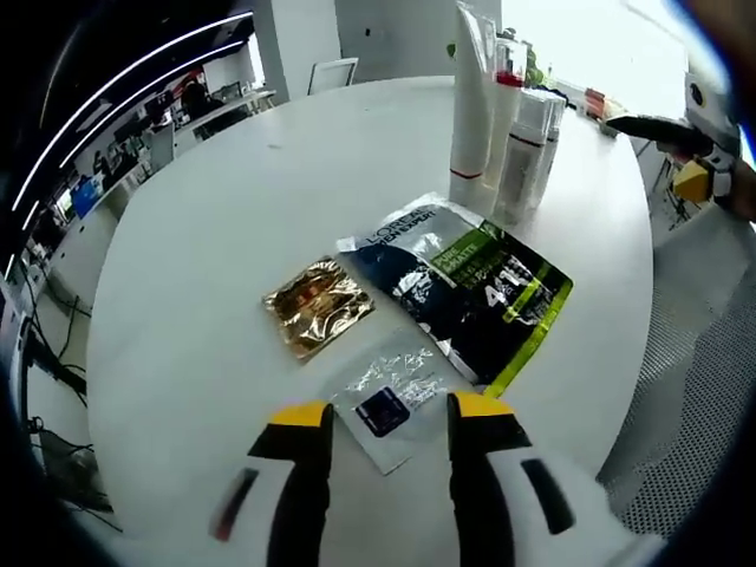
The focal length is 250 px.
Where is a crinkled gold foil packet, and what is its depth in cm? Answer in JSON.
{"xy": [321, 301], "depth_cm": 16.9}
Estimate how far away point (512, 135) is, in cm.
14.9
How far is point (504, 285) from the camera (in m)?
0.162
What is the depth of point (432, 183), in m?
0.252
